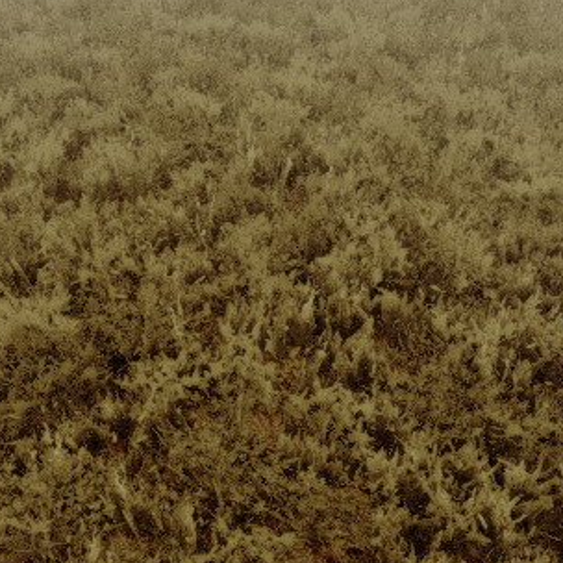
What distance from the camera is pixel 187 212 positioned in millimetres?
4999

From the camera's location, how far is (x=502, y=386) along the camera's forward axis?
391 centimetres

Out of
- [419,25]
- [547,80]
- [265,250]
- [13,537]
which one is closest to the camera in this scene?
[13,537]

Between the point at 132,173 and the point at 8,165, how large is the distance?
1401 millimetres

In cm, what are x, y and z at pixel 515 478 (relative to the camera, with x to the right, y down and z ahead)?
(113, 95, 339)

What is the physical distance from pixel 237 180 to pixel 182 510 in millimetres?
3084

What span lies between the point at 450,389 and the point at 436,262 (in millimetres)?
886

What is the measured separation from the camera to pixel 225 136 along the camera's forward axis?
5601 millimetres

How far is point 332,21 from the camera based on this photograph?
25.1 feet

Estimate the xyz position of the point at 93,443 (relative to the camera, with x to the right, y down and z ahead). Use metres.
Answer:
(-1.13, 0.94, 3.53)

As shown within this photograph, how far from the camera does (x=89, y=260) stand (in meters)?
3.97

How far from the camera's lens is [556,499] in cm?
338

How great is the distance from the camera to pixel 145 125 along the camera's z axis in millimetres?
5696

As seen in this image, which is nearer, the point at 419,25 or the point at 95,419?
the point at 95,419

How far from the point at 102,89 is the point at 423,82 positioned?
12.1 ft

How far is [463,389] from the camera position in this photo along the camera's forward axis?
3.75 meters

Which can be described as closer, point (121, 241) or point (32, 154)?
point (121, 241)

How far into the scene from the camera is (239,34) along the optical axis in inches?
306

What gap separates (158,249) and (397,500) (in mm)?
2513

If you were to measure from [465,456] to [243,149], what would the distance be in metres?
3.37

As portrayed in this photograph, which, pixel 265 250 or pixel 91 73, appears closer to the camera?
pixel 265 250

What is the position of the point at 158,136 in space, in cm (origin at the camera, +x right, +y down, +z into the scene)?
(-127, -150, 580)

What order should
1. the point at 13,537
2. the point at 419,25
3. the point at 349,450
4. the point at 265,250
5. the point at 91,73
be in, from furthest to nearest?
the point at 419,25 > the point at 91,73 > the point at 265,250 > the point at 349,450 > the point at 13,537
